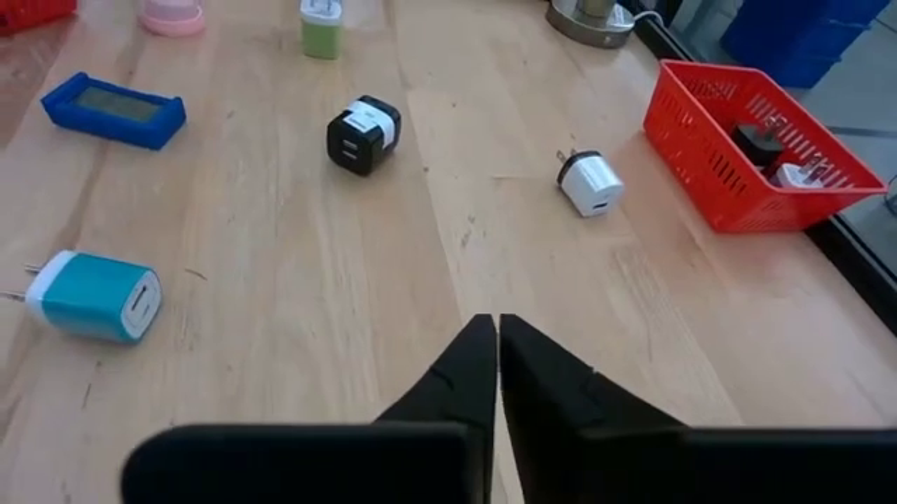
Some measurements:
**Question:** If the picture were rotated 90 degrees to the left, would the blue charger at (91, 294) sit below or above the white plug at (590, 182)?
A: below
B: above
**Answer:** A

**Question:** If a bug swapped left and right in a detector, which object would it wrongly call the right one, the blue charger or the white plug?
A: the blue charger
B: the white plug
**Answer:** A

**Question:** In a NumPy image array indexed as img[row, col] with row 0 at the top, is the row index of the blue charger smaller than that of the white plug?
A: no
B: yes
**Answer:** A

**Question:** Suppose a depth sensor read the white plug as exactly as far away as the blue charger, and the reading for the blue charger was accurate. Was the reading for the white plug too high or too low?
A: too high
B: too low
**Answer:** B

